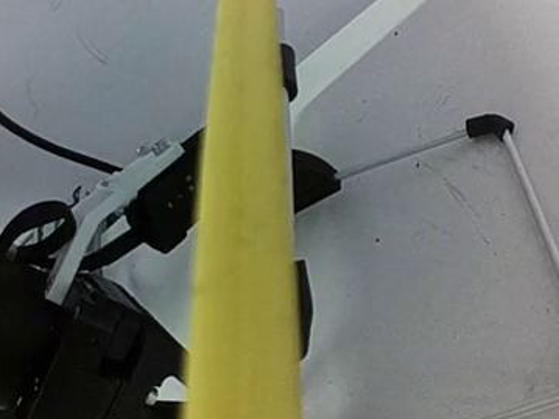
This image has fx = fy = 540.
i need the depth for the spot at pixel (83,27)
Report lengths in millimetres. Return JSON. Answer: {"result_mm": 392}
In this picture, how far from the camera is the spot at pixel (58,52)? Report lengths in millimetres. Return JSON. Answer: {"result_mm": 397}
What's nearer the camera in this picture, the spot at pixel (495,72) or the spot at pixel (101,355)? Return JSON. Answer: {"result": "spot at pixel (101,355)"}
